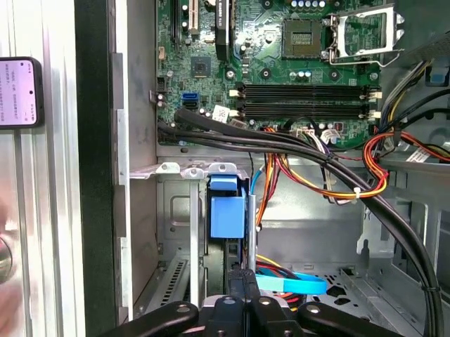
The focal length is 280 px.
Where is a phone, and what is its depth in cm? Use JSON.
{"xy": [22, 91], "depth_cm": 31.3}
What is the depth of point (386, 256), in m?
0.277
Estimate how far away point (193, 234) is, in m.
0.181
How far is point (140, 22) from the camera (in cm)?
25.8
